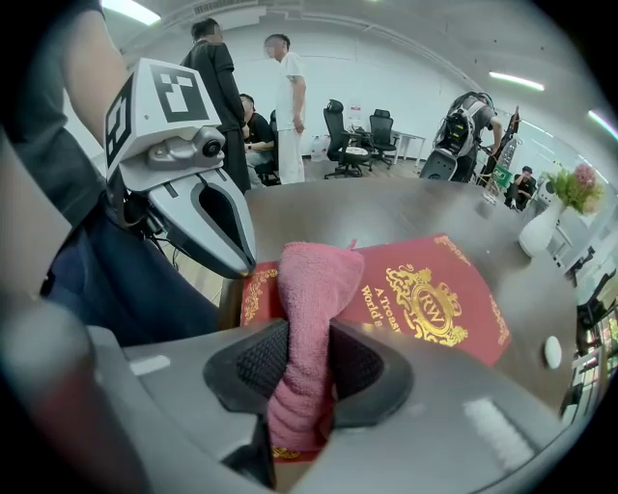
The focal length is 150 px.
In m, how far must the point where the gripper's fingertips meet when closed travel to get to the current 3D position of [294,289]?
0.021

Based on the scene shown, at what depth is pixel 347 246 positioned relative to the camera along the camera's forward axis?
8.68 inches

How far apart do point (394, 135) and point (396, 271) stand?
3.683 metres

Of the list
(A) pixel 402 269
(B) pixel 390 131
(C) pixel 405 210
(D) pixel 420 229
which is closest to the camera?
(A) pixel 402 269

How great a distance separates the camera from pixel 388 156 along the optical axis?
2.735 meters

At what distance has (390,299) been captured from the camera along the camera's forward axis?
119 mm

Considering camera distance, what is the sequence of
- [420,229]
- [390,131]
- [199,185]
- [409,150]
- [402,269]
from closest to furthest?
[199,185], [402,269], [420,229], [390,131], [409,150]

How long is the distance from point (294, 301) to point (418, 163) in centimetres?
431.3

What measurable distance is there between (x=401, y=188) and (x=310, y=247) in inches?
15.65

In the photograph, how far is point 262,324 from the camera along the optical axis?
89 millimetres

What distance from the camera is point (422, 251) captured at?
150 millimetres

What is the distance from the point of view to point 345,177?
208.2cm

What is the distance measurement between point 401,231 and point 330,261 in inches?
7.99

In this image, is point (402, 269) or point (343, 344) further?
point (402, 269)

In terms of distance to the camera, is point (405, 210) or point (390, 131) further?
point (390, 131)

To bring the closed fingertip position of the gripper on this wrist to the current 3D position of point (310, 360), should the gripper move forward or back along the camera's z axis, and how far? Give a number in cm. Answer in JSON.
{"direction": "back", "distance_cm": 2.3}

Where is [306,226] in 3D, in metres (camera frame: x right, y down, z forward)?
(-0.004, -0.037, 0.256)

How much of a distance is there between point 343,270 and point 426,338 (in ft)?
0.308

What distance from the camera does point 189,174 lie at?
0.315 feet

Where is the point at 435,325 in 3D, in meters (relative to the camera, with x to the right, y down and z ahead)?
(0.111, 0.069, 0.095)

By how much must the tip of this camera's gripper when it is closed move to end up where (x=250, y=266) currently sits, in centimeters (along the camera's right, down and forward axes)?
(-4.6, -3.5, 2.1)

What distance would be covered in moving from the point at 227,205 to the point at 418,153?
442.2cm

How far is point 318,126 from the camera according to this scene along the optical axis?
2.379 meters

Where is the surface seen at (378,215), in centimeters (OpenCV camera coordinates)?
(13.9, -6.4, 27.5)

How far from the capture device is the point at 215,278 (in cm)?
108.3

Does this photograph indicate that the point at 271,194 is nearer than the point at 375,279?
No

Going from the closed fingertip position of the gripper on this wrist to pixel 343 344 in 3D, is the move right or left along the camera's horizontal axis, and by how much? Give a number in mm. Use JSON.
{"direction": "right", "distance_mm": 29}
